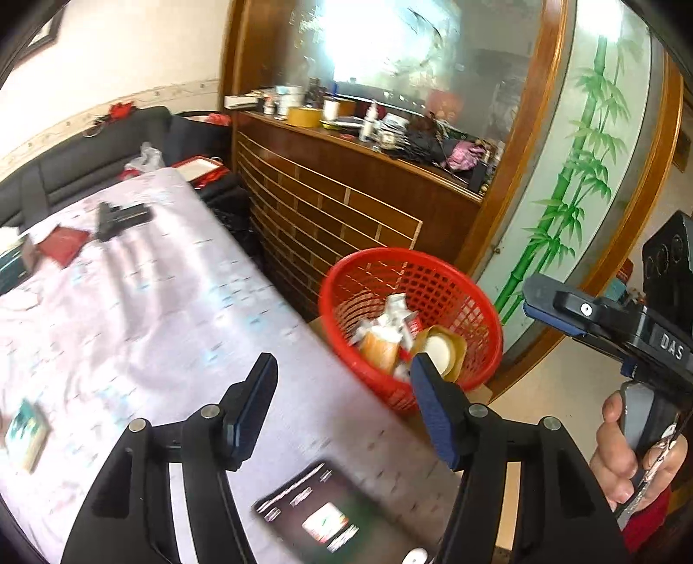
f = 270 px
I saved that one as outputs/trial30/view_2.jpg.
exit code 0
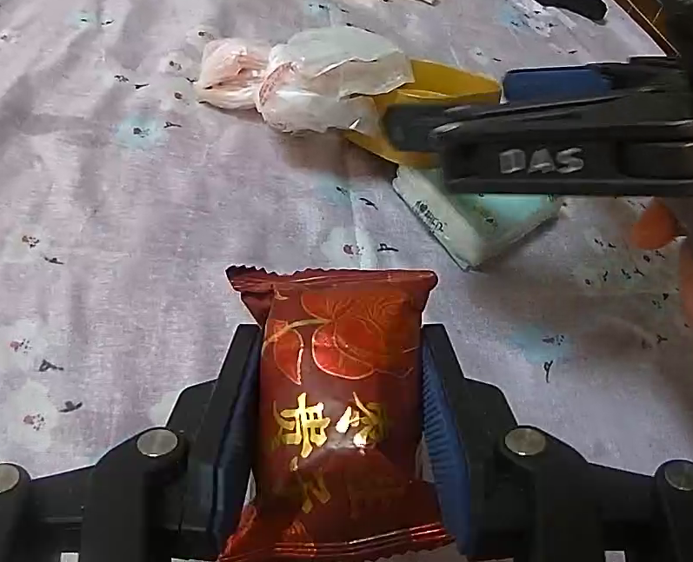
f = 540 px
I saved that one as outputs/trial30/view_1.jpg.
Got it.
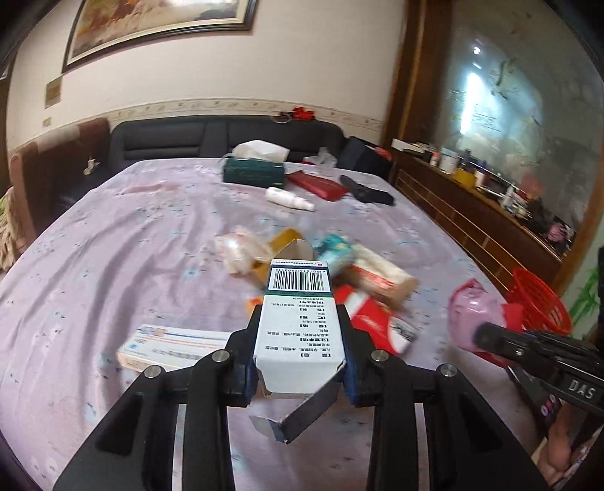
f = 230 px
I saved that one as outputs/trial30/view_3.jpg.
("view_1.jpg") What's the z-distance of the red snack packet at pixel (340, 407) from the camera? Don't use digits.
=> ten centimetres
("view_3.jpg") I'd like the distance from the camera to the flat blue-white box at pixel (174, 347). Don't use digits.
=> fifteen centimetres
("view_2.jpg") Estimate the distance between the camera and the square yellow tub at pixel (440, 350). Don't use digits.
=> thirty-three centimetres
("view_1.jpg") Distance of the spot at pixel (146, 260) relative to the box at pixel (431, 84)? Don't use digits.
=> thirteen centimetres
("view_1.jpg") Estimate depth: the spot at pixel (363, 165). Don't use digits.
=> twenty-four centimetres
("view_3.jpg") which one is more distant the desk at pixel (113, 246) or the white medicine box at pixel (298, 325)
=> the desk
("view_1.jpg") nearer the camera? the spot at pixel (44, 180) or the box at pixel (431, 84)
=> the spot at pixel (44, 180)
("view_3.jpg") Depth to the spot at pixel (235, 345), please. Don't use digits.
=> nine centimetres
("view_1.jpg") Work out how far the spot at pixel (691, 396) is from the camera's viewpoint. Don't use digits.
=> twenty-one centimetres
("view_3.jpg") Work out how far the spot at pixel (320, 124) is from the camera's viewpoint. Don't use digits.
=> one hundred fifty centimetres
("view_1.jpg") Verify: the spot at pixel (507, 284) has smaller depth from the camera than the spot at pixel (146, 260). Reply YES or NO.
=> NO
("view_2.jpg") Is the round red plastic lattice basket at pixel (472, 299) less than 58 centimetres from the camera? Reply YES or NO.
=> YES
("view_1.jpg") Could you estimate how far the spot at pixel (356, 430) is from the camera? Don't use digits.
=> ten centimetres
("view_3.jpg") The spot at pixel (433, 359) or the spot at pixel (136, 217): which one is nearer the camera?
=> the spot at pixel (433, 359)
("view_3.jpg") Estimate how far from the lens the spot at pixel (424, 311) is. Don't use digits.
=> twenty-seven centimetres
